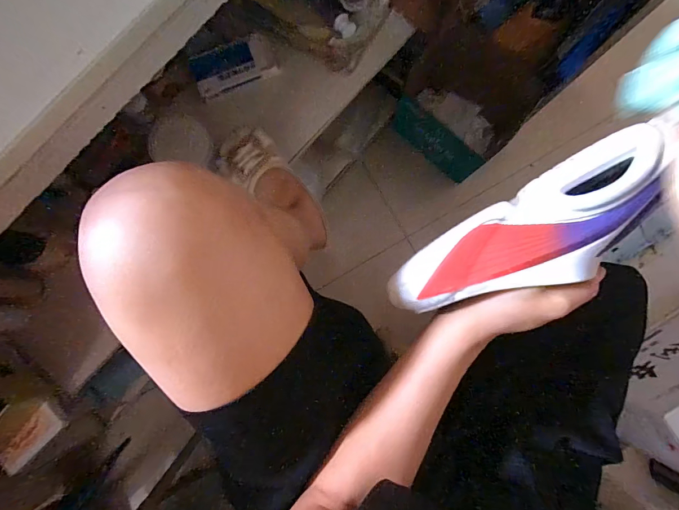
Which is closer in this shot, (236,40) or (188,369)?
(188,369)

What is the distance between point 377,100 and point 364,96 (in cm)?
4.1

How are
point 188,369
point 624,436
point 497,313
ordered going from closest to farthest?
point 188,369 → point 497,313 → point 624,436

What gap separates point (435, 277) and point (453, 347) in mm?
64

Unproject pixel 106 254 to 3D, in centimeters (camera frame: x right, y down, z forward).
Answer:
(-12.4, 0.0, 18.7)

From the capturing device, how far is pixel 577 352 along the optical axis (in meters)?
0.456

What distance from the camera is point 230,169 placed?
0.579 metres

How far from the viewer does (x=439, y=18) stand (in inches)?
34.58

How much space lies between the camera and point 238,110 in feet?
2.121

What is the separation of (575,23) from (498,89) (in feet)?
0.765

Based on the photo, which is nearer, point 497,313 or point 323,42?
point 497,313

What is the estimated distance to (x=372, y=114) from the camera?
97.9 cm

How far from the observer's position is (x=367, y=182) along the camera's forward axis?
3.444 ft

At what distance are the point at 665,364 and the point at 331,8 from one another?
3.609ft

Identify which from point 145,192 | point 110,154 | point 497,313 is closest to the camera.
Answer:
point 145,192

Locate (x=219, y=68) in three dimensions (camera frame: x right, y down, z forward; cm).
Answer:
(-21.5, -33.3, 62.6)

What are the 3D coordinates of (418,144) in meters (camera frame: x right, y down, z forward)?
(0.235, -0.327, 1.040)

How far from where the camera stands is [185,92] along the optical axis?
60.6 cm

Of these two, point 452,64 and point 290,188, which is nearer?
point 290,188

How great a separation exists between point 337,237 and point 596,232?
821mm

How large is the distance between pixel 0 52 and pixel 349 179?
762 millimetres

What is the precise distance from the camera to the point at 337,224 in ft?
3.397

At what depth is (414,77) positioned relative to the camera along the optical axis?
953 millimetres
